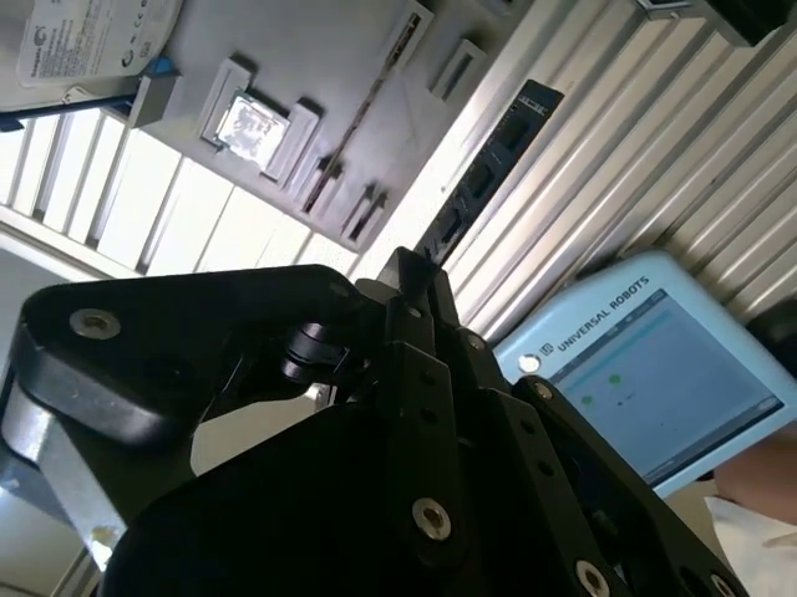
**From end to end, how long is the ram?
a. 6.0 centimeters b. 9.9 centimeters c. 16.4 centimeters d. 3.6 centimeters**
a

**From the camera, how far is the ram?
a. 31.5 centimeters b. 14.6 centimeters**
b

